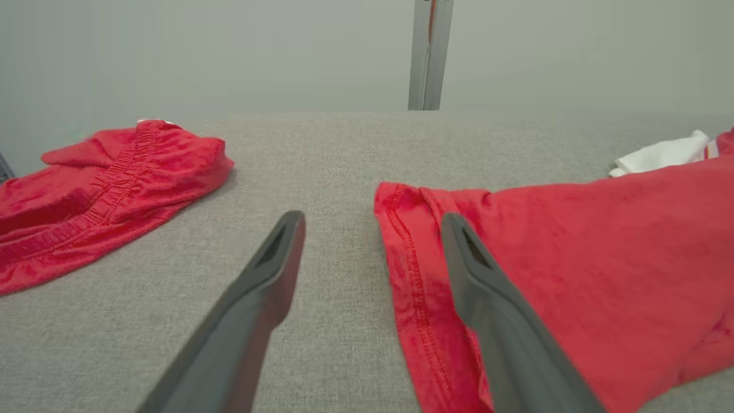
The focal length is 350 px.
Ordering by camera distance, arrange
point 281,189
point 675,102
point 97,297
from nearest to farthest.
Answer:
point 97,297 → point 281,189 → point 675,102

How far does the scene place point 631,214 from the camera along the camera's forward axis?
0.223 m

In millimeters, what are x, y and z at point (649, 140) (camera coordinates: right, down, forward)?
(314, -73, 377)

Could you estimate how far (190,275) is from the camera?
223 millimetres

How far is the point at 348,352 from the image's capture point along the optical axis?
0.185 metres

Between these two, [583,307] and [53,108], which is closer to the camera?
[583,307]

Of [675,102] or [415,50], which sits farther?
[675,102]

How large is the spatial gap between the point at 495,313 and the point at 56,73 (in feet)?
3.121

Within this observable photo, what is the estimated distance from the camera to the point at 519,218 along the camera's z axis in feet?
0.712

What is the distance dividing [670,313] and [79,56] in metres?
0.960

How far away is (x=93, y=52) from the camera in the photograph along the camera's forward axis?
662 mm

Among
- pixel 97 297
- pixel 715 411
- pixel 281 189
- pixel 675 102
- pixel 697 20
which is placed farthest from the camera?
pixel 675 102

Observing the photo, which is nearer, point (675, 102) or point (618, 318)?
point (618, 318)

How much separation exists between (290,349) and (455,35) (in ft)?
2.328

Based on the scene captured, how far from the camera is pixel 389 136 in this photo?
37.7 cm

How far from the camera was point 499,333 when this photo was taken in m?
0.071

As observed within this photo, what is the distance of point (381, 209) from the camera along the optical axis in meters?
0.229

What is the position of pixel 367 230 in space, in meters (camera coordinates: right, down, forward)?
(0.001, 0.018, 0.253)

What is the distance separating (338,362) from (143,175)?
0.699 ft

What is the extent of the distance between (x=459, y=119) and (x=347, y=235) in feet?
0.825

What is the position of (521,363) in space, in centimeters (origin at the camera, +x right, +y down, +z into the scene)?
(2.9, 2.9, 6.4)

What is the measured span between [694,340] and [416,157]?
23.6cm

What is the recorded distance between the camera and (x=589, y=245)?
0.677 ft
